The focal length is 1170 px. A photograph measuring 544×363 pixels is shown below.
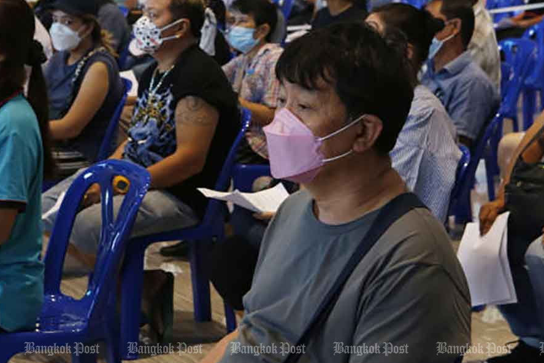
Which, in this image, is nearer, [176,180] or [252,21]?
[176,180]

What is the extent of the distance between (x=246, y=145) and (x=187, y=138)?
0.77 meters

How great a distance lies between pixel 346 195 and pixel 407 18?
1.72m

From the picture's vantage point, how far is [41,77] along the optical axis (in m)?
2.68

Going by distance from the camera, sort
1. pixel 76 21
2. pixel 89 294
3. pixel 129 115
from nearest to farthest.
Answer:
1. pixel 89 294
2. pixel 76 21
3. pixel 129 115

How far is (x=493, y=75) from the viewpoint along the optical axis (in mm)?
5188

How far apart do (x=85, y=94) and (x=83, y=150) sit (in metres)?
0.20

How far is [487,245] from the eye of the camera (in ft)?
9.85

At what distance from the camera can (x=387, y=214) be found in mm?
1623

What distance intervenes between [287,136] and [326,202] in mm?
113

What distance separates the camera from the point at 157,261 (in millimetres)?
4537

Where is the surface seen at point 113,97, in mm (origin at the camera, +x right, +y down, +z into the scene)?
(-558, -296, 4114)

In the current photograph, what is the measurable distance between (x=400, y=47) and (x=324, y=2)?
230 inches

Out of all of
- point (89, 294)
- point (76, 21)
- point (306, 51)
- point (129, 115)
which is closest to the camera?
point (306, 51)

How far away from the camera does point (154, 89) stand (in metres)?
3.56

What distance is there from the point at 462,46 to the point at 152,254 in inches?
57.4

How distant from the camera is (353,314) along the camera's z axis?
1579 mm

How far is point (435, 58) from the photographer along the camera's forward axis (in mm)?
4187

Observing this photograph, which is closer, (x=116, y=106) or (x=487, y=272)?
(x=487, y=272)

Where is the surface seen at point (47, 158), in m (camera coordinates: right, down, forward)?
(-0.52, -0.05, 2.70)

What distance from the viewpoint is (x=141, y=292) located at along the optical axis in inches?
140

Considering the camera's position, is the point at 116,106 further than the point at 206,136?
Yes

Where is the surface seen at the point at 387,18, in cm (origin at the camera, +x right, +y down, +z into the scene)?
(33, -46, 332)
